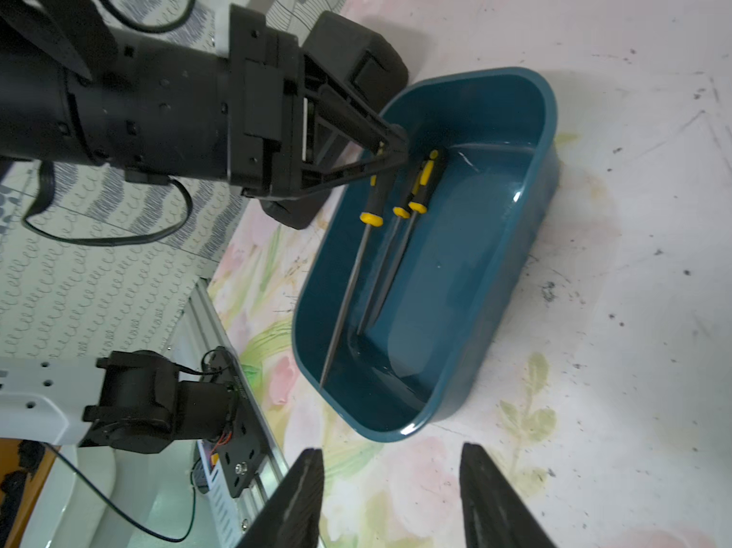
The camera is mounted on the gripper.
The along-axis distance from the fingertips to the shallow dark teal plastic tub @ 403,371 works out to 6.0 inches.
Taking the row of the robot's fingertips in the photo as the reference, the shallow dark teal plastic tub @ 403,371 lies above it.
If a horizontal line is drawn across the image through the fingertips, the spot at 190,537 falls below it.
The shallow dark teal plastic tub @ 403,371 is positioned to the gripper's right.
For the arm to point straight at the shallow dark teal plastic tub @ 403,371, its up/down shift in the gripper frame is 3.9 inches down.
